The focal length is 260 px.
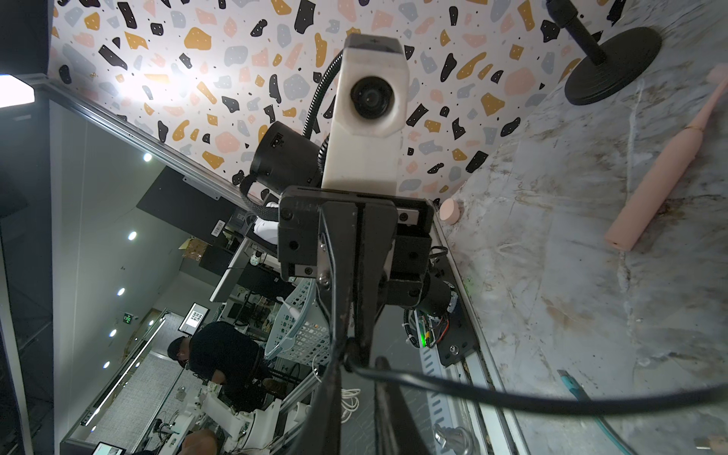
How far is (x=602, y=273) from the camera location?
28.8 centimetres

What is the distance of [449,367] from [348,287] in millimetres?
375

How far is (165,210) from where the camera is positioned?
764mm

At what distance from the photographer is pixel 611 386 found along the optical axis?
9.45 inches

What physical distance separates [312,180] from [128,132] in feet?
2.232

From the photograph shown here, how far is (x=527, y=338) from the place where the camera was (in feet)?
1.062

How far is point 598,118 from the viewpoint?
38.4 cm

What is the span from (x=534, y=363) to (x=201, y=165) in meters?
0.802

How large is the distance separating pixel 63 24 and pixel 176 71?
234 mm

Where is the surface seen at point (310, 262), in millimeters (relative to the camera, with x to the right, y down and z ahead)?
(-32, 23, 172)

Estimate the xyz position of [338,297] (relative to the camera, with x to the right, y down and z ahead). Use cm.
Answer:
(-0.8, 2.7, 10.5)

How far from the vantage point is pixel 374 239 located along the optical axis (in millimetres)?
131

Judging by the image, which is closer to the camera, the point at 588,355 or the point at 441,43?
the point at 588,355

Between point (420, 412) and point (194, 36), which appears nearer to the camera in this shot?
point (420, 412)

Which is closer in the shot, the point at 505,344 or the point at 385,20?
the point at 505,344

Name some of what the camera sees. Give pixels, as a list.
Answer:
- pink toothbrush (666, 169)

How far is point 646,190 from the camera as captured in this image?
10.66 inches

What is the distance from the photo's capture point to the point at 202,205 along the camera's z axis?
816mm
